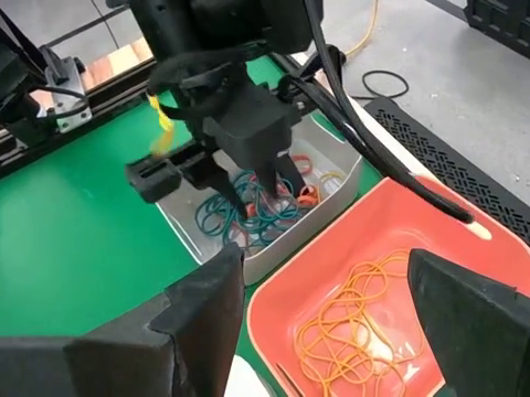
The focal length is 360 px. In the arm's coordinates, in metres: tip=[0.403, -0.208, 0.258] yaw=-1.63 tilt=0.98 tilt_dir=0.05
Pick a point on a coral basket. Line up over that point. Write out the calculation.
Coral basket: pixel (491, 254)
Going straight down, the gripper lands at: (357, 383)
Gap right in the picture ≈ 0.126 m
Gap up in the picture ≈ 0.091 m
Picture right, in the arm's axes = (cos(yaw), sin(yaw)) = (cos(-1.63), sin(-1.63)) = (-0.059, -0.998)
Picture up, in the arm's axes = (-sin(yaw), cos(yaw)) = (0.998, -0.059)
Move = gap right * picture right + gap up * picture up = 0.126 * (-0.059, -0.998) + 0.091 * (0.998, -0.059) = (0.083, -0.131) m
New position = tip + move = (0.403, -0.208) + (0.083, -0.131) = (0.486, -0.339) m
Length of the move = sqrt(0.083^2 + (-0.131)^2) = 0.155 m
Lined up already (within 0.02 m)? 0.155 >= 0.02, so no
